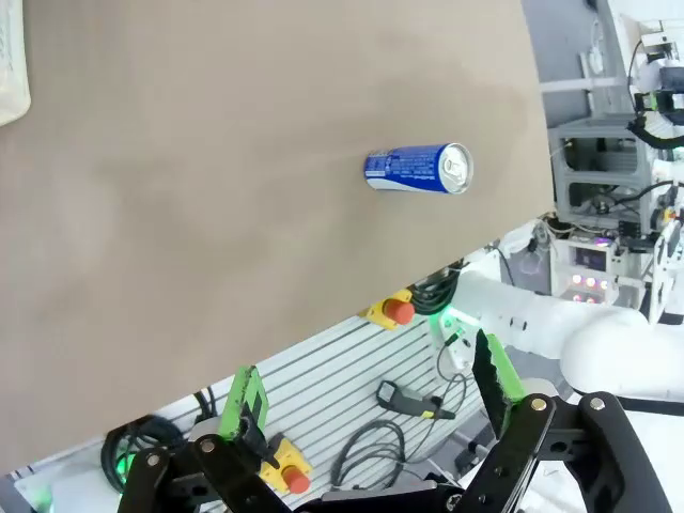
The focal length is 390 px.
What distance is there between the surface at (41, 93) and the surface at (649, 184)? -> 235.7 centimetres
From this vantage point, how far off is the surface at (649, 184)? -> 159.4 centimetres
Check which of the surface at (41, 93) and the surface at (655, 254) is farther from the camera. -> the surface at (655, 254)
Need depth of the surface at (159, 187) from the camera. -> 34.9 centimetres
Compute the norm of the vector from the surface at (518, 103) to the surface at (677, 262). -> 206.6 centimetres
